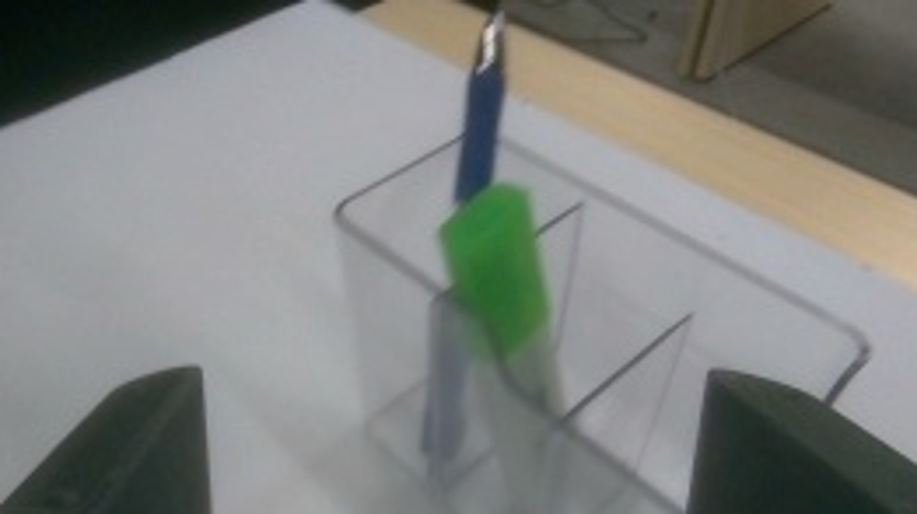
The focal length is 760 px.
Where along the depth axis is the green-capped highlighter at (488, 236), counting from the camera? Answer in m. 0.175
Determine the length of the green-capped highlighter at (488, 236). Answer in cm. 8.0
